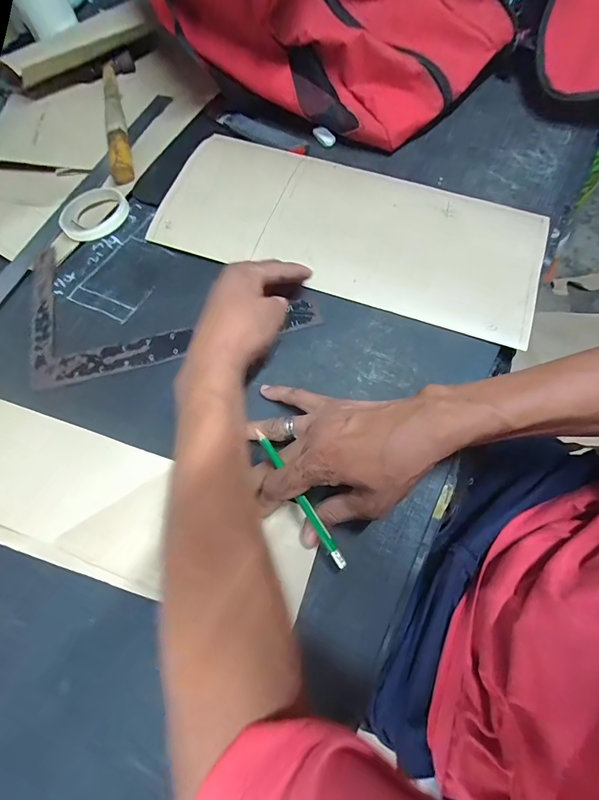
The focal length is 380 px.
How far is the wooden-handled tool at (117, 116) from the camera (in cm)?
55.7
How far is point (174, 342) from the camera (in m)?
0.432
